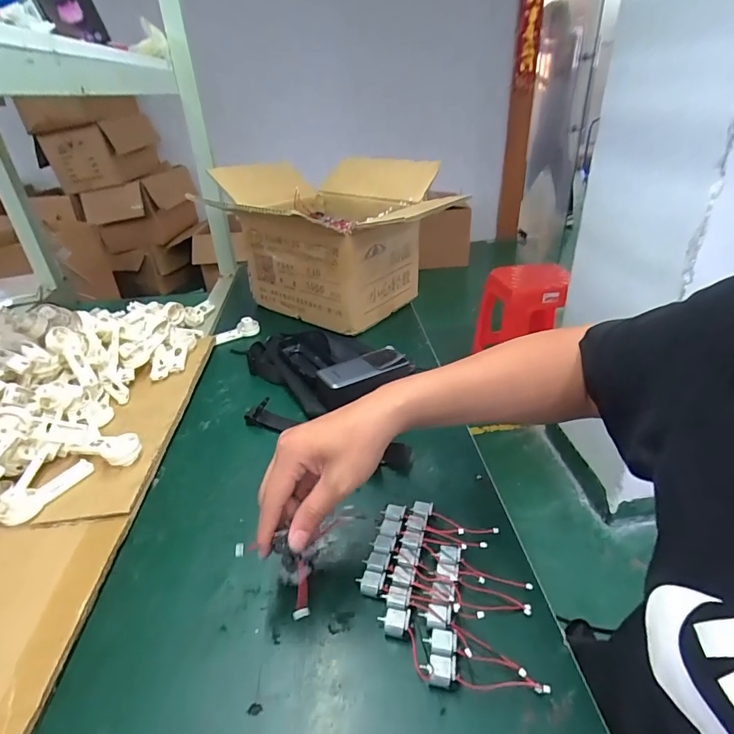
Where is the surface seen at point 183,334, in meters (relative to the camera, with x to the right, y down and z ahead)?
(-0.302, -0.054, 0.731)

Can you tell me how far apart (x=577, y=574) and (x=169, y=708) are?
117.0cm

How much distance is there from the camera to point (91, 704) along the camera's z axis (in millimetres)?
327

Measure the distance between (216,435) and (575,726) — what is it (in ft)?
1.551

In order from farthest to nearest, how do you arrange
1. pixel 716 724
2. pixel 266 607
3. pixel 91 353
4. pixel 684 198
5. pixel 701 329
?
pixel 684 198 → pixel 91 353 → pixel 266 607 → pixel 701 329 → pixel 716 724

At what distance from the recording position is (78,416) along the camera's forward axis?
57.3cm

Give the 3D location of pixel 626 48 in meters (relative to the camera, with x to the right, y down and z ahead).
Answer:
(0.626, -0.770, 1.083)

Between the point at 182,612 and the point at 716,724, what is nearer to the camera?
the point at 716,724

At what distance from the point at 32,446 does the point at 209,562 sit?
0.264 metres

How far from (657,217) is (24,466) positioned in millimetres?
1590

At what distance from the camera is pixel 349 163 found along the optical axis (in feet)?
3.008

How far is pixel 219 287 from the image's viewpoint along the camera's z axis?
1096mm

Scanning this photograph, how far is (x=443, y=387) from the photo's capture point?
397 millimetres

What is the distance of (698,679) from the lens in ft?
0.763

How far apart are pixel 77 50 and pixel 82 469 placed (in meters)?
0.504

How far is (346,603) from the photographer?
1.289 feet

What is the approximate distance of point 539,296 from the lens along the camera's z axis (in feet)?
5.805

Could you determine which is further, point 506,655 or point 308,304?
point 308,304

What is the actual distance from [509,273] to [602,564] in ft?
3.954

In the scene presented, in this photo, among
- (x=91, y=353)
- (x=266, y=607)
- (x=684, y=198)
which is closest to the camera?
(x=266, y=607)

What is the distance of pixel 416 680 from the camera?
342mm

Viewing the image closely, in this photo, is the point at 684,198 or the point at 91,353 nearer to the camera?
the point at 91,353

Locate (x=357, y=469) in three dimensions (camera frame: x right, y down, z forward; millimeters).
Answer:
(-8, 83, 361)
